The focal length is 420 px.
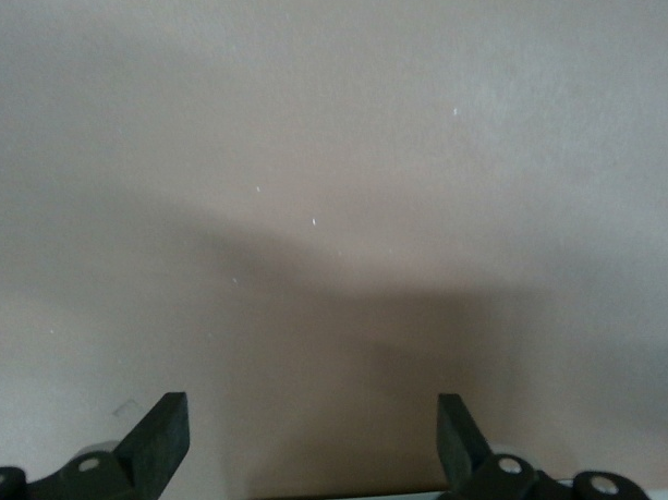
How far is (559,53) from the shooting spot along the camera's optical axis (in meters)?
0.210

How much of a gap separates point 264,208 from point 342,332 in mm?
92

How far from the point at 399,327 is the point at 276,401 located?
98mm

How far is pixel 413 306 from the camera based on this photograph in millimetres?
260

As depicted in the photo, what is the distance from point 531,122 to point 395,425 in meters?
0.213

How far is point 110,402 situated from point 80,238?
0.379 ft

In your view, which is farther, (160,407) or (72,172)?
(72,172)

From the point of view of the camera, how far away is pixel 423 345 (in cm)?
27.1

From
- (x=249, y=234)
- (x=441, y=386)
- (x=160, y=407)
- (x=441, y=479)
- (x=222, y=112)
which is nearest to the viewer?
(x=160, y=407)

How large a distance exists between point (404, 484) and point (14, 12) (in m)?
0.369

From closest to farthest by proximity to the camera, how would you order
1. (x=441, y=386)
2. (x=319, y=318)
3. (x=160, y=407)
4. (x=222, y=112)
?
(x=160, y=407) < (x=222, y=112) < (x=319, y=318) < (x=441, y=386)

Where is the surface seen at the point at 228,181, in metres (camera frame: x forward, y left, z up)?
(0.229, 0.057, 0.037)

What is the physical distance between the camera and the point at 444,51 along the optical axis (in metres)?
0.209

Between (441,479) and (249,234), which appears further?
(441,479)

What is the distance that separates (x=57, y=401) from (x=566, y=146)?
0.349 meters

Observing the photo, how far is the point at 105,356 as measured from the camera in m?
0.265

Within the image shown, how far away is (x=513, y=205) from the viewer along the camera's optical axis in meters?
0.238

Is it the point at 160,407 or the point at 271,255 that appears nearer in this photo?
the point at 160,407

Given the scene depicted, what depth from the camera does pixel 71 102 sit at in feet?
0.696

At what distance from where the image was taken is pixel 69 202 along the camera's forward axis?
0.230m

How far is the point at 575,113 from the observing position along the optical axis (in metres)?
0.221

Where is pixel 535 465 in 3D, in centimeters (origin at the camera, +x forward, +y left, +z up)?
(31.3, -15.3, -16.4)

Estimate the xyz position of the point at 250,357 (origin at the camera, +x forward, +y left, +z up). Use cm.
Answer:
(26.9, 5.4, -6.9)
